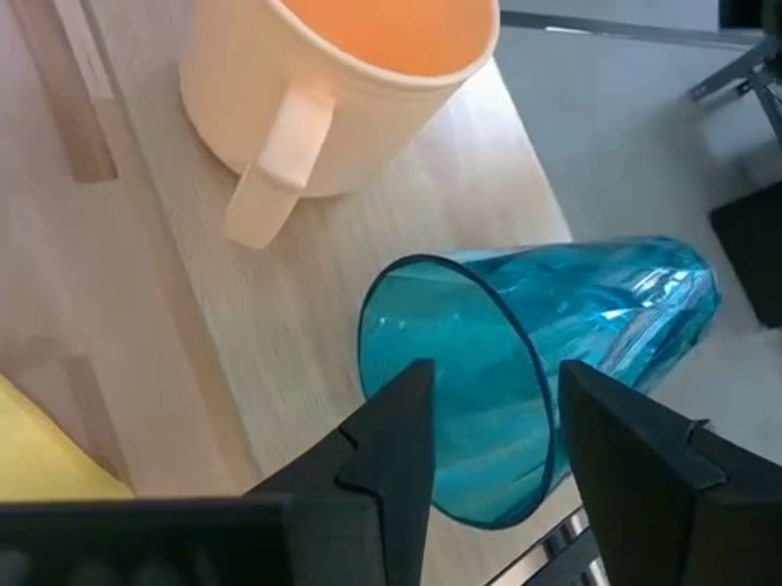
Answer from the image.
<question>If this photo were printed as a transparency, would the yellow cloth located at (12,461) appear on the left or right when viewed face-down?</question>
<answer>right</answer>
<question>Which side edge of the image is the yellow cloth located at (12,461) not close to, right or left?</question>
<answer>right</answer>
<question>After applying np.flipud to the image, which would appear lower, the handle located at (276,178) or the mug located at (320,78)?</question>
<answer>the mug</answer>
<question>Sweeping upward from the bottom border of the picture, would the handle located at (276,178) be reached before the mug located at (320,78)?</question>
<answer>yes</answer>
